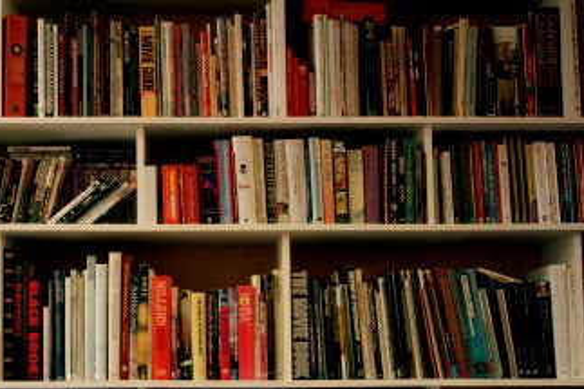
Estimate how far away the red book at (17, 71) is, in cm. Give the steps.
Endpoints: (16, 14), (14, 116)
Physical size ~ 29.1 cm
Size in the image = sqrt((16 - 14)**2 + (116 - 14)**2) = 102 px
Focal length ~ 1000 px
Distance from the camera = focal length * physical size / size in the image = 1000 * 29.1 / 102 = 285.3 cm
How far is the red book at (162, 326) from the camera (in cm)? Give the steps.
Endpoints: (161, 274), (160, 379)
Physical size ~ 29.6 cm
Size in the image = sqrt((161 - 160)**2 + (379 - 274)**2) = 105 px
Distance from the camera = focal length * physical size / size in the image = 1000 * 29.6 / 105 = 281.9 cm
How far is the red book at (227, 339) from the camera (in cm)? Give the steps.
Endpoints: (226, 291), (226, 380)
Physical size ~ 24.9 cm
Size in the image = 380 - 291 = 89 px
Distance from the camera = focal length * physical size / size in the image = 1000 * 24.9 / 89 = 279.8 cm
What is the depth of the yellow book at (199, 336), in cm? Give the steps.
Endpoints: (198, 292), (199, 381)
Physical size ~ 24.9 cm
Size in the image = sqrt((199 - 198)**2 + (381 - 292)**2) = 89 px
Distance from the camera = focal length * physical size / size in the image = 1000 * 24.9 / 89 = 279.8 cm
